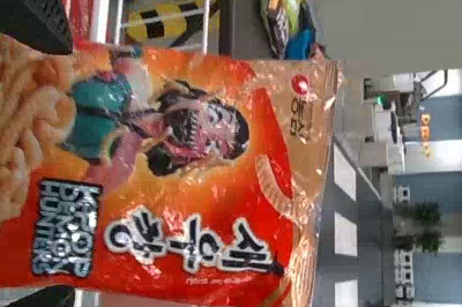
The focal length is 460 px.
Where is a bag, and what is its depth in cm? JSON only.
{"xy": [153, 173], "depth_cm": 24.7}
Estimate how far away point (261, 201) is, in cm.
25.9
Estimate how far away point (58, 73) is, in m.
0.250
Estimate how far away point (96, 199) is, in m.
0.241
